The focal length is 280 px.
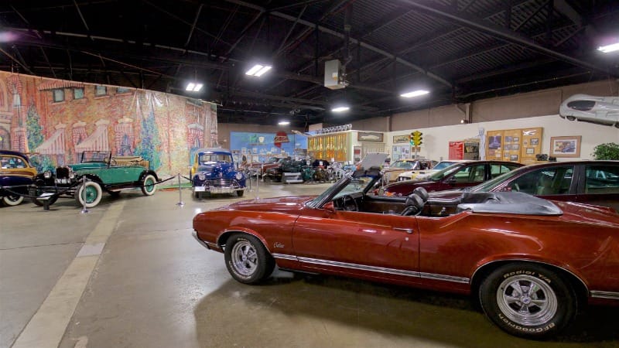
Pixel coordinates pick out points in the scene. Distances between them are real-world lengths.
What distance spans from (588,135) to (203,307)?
1556 cm

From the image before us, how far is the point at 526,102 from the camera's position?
550 inches

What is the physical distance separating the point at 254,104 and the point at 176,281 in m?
18.2

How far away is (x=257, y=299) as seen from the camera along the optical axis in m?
2.81

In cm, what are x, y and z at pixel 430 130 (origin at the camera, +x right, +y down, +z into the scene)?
(785, -283, 1820)

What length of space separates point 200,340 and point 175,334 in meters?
0.24

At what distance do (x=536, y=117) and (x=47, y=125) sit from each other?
20.2 metres

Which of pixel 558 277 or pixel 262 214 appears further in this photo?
pixel 262 214

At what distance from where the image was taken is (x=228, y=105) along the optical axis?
70.1 ft

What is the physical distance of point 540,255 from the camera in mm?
1978

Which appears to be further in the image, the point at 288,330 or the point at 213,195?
the point at 213,195

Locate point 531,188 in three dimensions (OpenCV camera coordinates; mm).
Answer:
(3318, 213, 4188)

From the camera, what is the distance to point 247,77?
1370cm

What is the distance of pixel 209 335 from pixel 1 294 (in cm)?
248

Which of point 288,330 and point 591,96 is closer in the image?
point 288,330

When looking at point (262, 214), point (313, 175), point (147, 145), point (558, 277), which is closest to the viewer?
point (558, 277)

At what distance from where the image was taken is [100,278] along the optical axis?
333cm

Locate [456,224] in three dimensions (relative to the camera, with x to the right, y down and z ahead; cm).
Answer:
(118, 41, 225)

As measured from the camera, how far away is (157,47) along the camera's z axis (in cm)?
954

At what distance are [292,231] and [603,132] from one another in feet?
47.9

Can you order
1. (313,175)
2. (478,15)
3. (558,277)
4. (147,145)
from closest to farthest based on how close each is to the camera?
(558,277) → (478,15) → (147,145) → (313,175)

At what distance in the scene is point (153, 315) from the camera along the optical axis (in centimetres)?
253

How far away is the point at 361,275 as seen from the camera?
2.57 meters
